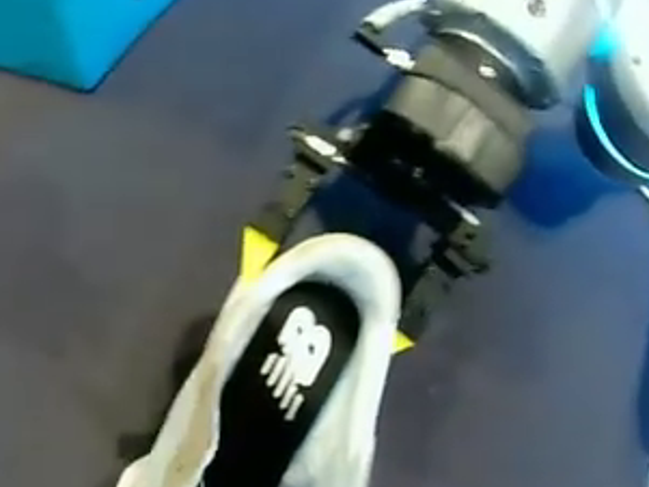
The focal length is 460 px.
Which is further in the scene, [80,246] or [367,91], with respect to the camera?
[367,91]

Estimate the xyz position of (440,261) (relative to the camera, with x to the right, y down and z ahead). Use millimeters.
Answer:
(67, 8, 257)

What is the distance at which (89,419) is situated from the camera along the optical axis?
242 millimetres

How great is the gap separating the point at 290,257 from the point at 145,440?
152mm

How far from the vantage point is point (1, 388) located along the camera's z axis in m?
0.232

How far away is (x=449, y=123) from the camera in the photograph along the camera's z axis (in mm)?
177

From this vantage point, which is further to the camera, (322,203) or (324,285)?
(322,203)

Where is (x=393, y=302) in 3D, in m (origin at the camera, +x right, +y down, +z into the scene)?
(0.032, 0.026, 0.211)

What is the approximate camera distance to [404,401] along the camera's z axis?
0.302 metres

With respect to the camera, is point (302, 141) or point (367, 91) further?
point (367, 91)

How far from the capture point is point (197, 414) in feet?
0.584

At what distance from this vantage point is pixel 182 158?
322 millimetres

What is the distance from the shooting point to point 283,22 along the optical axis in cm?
40.0

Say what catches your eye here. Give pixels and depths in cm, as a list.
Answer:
- black insole (274,378): 24.9 cm

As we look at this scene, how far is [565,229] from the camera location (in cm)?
40.4

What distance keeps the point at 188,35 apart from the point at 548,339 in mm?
401

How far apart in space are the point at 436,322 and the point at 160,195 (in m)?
0.218

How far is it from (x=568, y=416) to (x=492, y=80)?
28.2 centimetres
